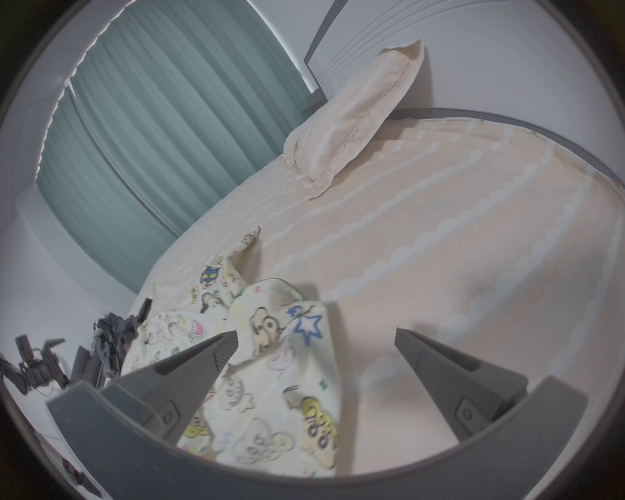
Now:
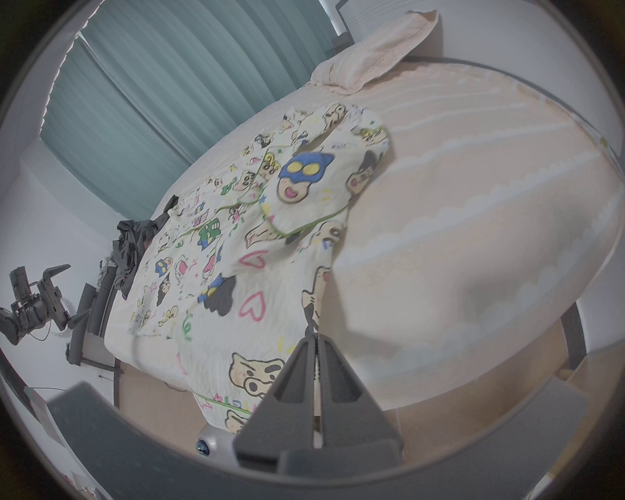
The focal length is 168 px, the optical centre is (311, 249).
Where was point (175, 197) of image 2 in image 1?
[148, 300]
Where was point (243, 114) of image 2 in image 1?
[225, 185]
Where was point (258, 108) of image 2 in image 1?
[239, 178]
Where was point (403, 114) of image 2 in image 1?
[394, 310]
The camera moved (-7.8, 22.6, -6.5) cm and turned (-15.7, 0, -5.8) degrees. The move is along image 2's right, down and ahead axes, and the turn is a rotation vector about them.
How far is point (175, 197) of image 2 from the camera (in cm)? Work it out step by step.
Match in image 1: (148, 300)
Lens distortion: too large to triangulate
Estimated depth ≈ 57.7 cm
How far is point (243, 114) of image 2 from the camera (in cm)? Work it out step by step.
Match in image 1: (225, 185)
Lens distortion: too large to triangulate
Estimated depth ≈ 118.2 cm
